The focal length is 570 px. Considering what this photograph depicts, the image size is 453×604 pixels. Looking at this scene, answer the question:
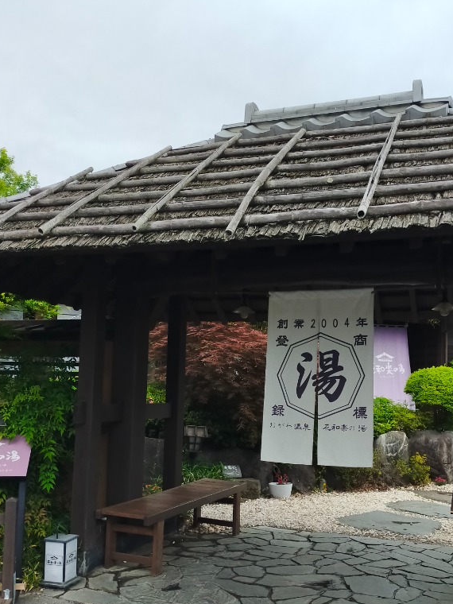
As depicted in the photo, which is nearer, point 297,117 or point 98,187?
point 98,187

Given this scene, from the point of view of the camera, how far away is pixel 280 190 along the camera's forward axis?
18.0 ft

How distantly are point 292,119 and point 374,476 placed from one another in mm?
8139

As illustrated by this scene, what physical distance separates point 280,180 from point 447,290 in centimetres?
228

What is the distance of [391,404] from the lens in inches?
568

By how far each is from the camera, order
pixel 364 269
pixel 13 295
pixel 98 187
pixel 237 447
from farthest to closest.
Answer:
pixel 237 447 → pixel 13 295 → pixel 98 187 → pixel 364 269

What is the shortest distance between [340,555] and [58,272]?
16.8 feet

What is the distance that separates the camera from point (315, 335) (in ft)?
18.9

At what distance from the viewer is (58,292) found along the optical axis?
7.87 meters

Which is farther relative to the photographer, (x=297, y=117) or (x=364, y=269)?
(x=297, y=117)

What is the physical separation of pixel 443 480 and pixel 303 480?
386 centimetres

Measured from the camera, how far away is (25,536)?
19.1 ft

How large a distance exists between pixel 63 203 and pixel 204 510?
20.1 feet

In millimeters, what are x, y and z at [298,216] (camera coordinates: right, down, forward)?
(594, -698, 4688)

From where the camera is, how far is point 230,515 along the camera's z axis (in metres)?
9.62

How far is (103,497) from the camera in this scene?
648 cm

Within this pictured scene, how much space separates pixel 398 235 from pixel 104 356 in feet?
11.9

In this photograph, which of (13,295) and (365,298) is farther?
(13,295)

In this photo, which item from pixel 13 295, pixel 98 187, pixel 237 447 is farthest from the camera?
pixel 237 447

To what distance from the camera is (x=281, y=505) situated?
34.5ft

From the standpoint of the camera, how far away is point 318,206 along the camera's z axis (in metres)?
4.93

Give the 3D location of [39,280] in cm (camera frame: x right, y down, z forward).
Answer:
(-244, -27, 758)

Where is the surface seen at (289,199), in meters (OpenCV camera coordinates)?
(0.56, -0.90, 5.06)
